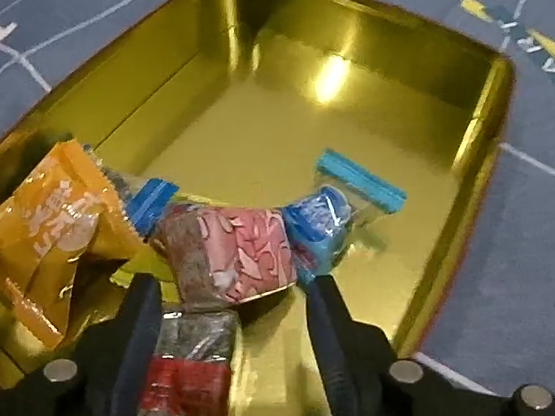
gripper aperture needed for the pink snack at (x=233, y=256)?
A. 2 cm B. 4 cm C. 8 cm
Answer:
B.
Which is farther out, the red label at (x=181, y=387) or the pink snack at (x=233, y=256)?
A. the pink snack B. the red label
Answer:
A.
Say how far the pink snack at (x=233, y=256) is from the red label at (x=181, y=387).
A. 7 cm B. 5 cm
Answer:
B.
